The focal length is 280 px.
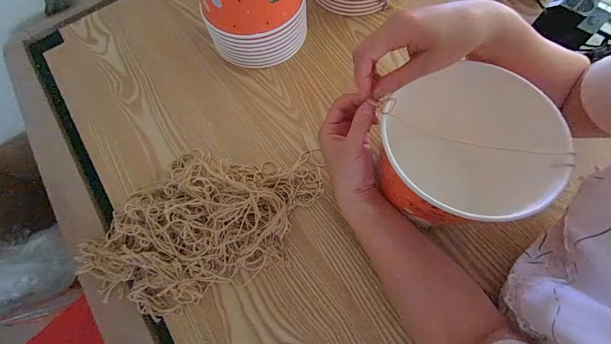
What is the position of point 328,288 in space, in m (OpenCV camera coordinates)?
(0.028, 0.140, 0.333)

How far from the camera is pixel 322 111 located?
0.423 m

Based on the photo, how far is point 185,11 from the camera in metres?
0.520

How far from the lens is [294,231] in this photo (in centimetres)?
35.7

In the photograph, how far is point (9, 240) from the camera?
2.039ft

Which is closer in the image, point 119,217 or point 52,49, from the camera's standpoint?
point 119,217

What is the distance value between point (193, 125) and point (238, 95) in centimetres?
8.3

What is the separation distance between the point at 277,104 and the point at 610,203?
0.392m

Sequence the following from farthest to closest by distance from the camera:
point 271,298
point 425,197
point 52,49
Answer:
point 52,49 > point 271,298 > point 425,197

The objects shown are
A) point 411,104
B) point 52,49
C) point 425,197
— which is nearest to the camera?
point 425,197

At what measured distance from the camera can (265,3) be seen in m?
0.369

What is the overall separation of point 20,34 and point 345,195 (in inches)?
27.36

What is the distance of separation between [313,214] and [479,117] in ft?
0.828

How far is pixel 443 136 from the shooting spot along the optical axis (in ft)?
1.256

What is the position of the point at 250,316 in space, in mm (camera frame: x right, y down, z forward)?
(-65, 168, 323)

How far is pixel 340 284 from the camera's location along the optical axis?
333 mm

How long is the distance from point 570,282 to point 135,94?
1.984 ft

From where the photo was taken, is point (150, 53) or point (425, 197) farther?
point (150, 53)

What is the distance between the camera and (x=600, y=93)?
11.04 inches

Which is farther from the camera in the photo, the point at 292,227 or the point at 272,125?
the point at 272,125

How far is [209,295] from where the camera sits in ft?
1.077

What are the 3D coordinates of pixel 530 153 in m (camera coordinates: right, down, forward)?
(0.277, -0.022, 0.340)

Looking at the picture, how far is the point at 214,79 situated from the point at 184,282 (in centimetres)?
31.6
